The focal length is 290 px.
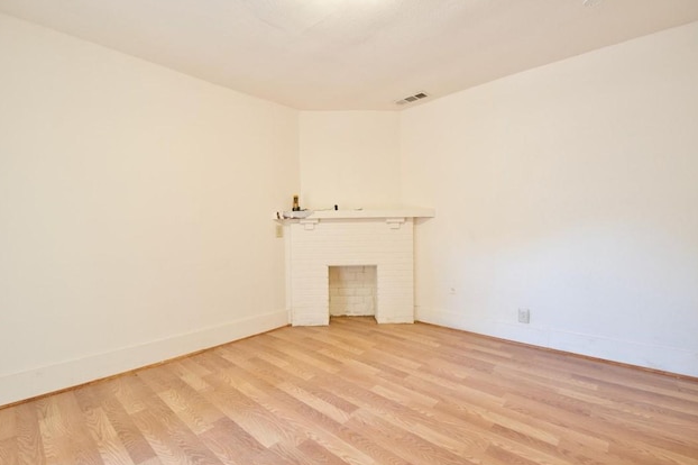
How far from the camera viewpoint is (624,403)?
5.99ft

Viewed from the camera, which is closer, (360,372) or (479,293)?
(360,372)

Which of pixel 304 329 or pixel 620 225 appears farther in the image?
pixel 304 329

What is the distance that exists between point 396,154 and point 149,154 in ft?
8.44

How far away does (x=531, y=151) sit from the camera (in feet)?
8.79

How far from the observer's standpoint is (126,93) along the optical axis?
7.60 feet

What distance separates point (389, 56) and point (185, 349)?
3094 millimetres

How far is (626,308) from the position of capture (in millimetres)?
2294

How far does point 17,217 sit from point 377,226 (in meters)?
2.93

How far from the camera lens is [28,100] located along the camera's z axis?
1945 mm

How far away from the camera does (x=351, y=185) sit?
3.63 m

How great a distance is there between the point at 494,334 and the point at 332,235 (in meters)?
1.98

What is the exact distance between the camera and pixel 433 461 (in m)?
1.40

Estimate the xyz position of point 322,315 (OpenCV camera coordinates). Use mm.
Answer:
(-307, 957, 3406)

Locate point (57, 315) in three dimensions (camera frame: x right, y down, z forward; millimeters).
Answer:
(-2044, 578, 2057)

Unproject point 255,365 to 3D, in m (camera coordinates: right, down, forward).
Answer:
(-0.77, 1.10, 2.42)

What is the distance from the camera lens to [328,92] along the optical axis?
306cm

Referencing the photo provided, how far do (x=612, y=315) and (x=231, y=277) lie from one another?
3366 mm

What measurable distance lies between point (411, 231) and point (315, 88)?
6.13ft

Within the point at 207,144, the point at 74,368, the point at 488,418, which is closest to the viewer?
the point at 488,418

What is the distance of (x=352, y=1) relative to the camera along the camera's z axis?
70.4 inches

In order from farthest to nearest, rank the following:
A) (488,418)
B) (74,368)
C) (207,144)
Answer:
(207,144) → (74,368) → (488,418)

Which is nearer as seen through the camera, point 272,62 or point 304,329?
point 272,62
